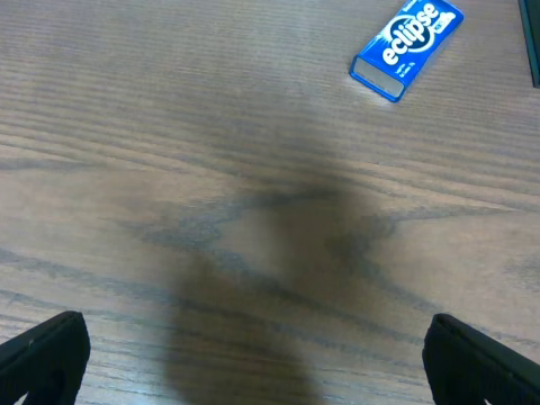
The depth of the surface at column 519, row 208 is 220 mm.
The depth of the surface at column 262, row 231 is 209 mm.
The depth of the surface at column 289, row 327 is 190 mm.
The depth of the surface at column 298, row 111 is 240 mm.
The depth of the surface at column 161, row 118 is 234 mm.
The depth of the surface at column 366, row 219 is 214 mm.
